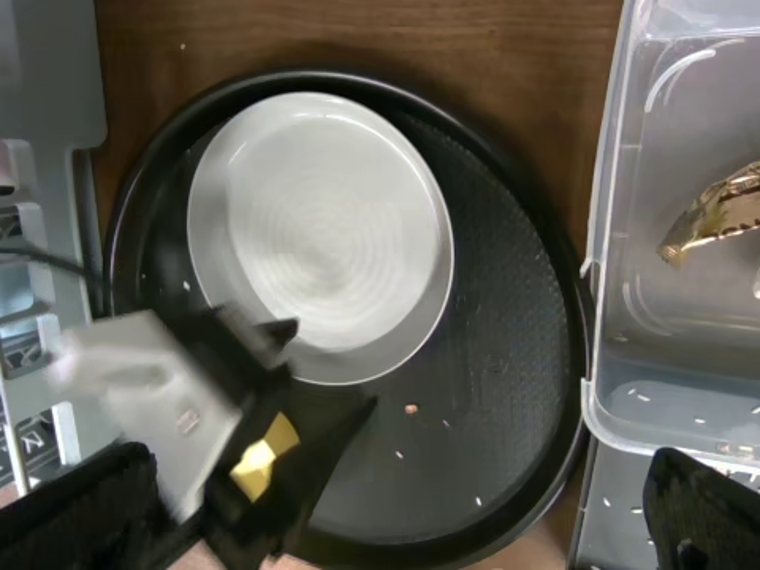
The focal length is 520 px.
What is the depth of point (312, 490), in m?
0.21
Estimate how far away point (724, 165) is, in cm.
26.0
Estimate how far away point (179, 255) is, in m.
0.39
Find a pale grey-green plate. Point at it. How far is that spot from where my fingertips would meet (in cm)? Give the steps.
Where the fingertips would meet: at (396, 471), depth ≈ 9.5 cm
Pale grey-green plate: at (317, 222), depth ≈ 34.3 cm
Forward = object depth - fingertip depth = 34.3 - 9.5 = 24.8 cm
Right of the fingertips ≈ -5.3 cm
Down from the fingertips ≈ -7.5 cm
Total distance = √(forward² + right² + down²) = √(24.8² + (-5.3)² + (-7.5)²) = 26.4 cm
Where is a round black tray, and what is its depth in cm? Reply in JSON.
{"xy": [505, 395], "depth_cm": 33.2}
